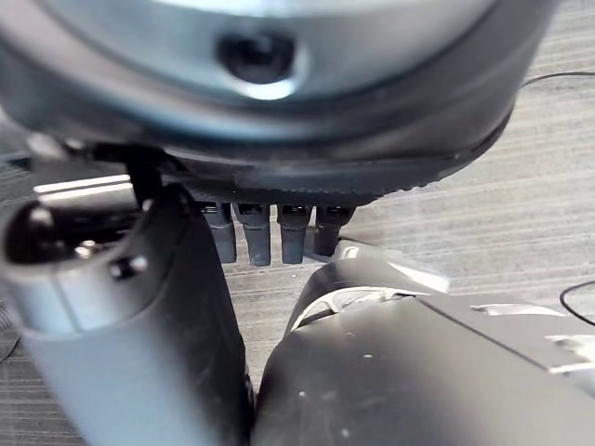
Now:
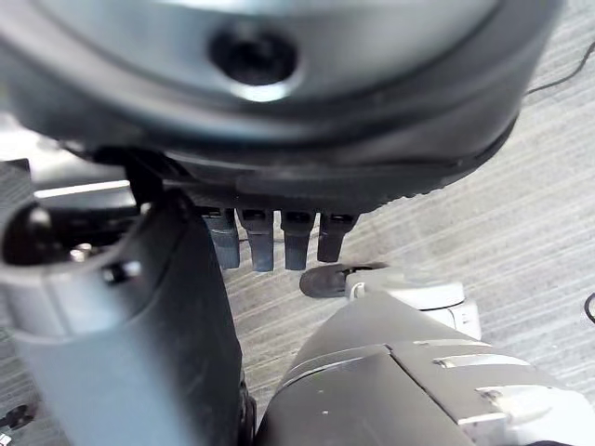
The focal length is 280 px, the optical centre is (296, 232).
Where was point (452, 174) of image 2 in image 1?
on the gripper
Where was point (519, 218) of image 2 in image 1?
[510, 199]
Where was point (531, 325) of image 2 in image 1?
[488, 299]
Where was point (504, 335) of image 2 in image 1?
hidden
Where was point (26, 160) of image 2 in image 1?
moved
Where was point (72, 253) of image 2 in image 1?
moved
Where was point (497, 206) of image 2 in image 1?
[494, 182]
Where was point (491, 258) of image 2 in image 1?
[472, 230]
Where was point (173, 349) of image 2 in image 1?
on the gripper
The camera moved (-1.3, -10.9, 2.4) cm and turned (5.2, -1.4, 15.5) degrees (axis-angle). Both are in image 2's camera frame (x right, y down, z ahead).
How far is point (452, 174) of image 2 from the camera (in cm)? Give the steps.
In image 1: it moves with the camera, so can't triangulate
Depth ≈ 7.0 cm
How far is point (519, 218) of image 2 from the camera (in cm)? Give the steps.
In image 1: (510, 199)
Lens distortion: small
Without the rotation = (510, 199) rotated by (-5.2, 1.4, -15.5) degrees = (504, 167)
Parallax in y = 167 - 218 = -51 px
Pixels from centre = 167 - 232 = -65 px
Depth = (focal length × move down - pixels from centre × move ahead) / parallax = (280 × (-10.9) - (-65) × 2.4) / (-51) = (-3052 - (-156)) / (-51) = -2896 / (-51) = 56.8 cm
